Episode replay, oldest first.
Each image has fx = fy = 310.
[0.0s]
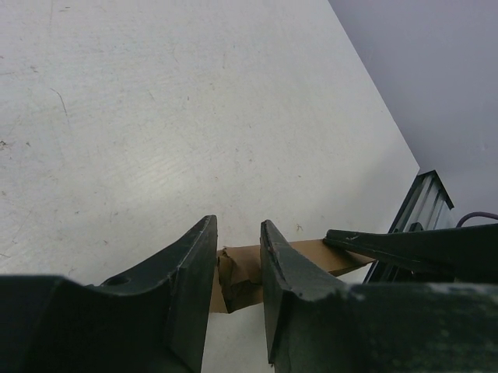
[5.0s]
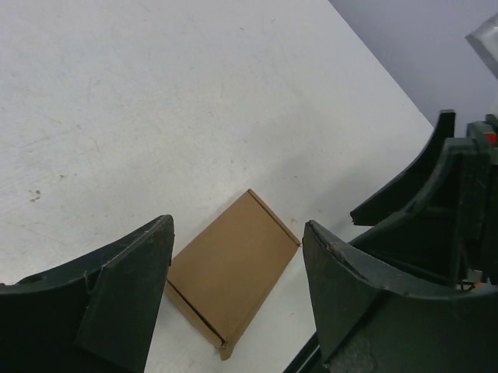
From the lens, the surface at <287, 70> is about 19 in away.
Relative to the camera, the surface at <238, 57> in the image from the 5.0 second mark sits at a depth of 17 in.
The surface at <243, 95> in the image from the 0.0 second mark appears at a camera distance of 13 in.
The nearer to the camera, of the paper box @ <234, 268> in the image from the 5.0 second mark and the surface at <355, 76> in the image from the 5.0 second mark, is the paper box @ <234, 268> in the image from the 5.0 second mark.
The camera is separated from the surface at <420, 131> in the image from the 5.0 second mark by 22 in.
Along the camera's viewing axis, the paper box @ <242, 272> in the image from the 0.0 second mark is 6 in out.
